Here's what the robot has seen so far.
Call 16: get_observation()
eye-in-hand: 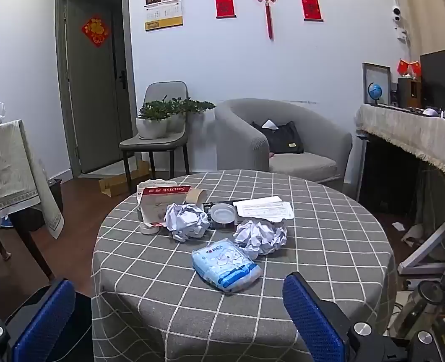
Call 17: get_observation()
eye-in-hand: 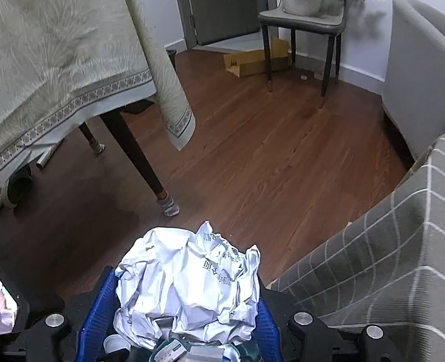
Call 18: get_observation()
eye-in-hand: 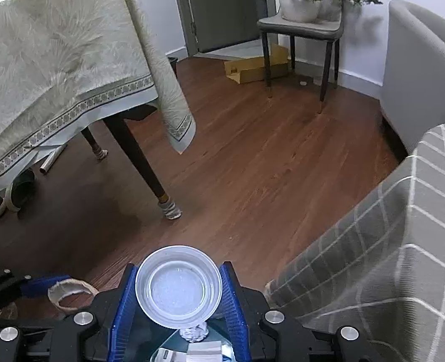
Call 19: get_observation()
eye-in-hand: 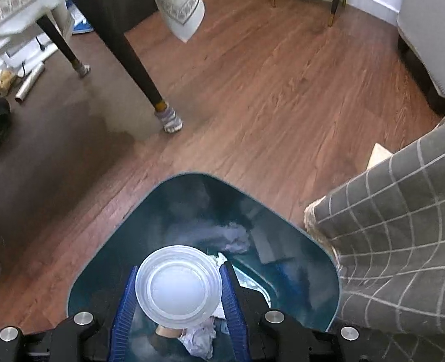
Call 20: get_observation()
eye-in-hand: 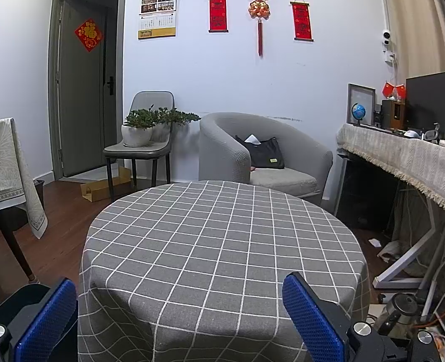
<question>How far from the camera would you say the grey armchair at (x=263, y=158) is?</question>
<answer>64.8 inches.</answer>
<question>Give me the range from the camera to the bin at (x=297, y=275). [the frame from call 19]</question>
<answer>12.0 inches.</answer>
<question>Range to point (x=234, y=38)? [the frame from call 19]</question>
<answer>35.2 inches.</answer>
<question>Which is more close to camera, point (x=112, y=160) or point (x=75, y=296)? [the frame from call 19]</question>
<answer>Point (x=75, y=296).</answer>
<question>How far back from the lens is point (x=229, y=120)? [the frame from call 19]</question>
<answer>26.7 inches.</answer>
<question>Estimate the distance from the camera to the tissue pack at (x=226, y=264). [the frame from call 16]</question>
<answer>10.9 inches.</answer>
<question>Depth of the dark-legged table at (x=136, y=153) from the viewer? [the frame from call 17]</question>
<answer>24.6 inches.</answer>
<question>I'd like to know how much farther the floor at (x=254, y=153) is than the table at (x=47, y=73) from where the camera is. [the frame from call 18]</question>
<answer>28.2 inches.</answer>
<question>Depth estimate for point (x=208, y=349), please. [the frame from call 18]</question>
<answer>18.6 inches.</answer>
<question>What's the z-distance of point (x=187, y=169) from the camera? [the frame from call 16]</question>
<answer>78.3 inches.</answer>
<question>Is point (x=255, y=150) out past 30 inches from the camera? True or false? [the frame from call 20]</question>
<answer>True.</answer>
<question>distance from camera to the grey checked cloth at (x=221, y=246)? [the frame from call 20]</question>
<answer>15.0 inches.</answer>
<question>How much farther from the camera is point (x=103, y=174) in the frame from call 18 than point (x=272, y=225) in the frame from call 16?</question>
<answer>26.6 inches.</answer>
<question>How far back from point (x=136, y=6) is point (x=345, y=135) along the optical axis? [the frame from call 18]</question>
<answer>28.7 inches.</answer>
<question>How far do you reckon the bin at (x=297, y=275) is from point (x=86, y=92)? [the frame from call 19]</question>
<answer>34.4 inches.</answer>
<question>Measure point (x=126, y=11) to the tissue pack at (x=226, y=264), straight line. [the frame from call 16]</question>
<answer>88.1 inches.</answer>
